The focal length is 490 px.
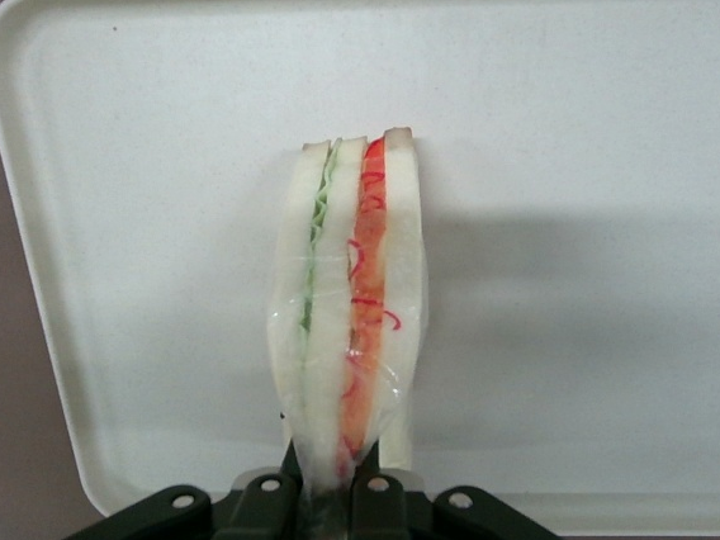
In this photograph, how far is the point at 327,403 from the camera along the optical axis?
132mm

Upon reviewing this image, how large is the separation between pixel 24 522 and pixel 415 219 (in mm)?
299

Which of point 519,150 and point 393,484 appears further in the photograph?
point 519,150

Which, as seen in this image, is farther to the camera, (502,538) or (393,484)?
(393,484)

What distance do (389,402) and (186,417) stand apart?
0.546 feet

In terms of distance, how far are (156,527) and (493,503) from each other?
0.072 m

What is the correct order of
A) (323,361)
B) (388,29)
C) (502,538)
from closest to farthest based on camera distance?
(502,538) → (323,361) → (388,29)

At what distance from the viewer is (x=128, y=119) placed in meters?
0.223

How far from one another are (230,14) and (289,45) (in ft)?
0.088

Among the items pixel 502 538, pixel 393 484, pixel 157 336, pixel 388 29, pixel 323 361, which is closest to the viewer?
pixel 502 538

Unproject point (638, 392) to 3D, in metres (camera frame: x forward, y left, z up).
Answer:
(0.239, -0.140, -0.061)

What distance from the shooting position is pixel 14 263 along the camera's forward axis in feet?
0.806

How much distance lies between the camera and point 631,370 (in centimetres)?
23.6

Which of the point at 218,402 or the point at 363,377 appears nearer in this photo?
the point at 363,377

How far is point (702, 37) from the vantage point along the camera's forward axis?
0.646 ft

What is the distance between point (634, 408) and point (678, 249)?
8.3 centimetres

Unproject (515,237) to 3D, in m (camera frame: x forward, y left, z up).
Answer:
(0.223, -0.071, 0.015)

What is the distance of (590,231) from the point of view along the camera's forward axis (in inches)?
8.66

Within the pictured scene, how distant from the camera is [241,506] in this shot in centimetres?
10.9

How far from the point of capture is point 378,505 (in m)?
0.107

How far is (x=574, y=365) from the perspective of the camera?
237 millimetres

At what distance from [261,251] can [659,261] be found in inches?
7.28

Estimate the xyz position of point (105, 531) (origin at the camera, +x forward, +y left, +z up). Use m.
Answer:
(0.099, 0.052, -0.054)
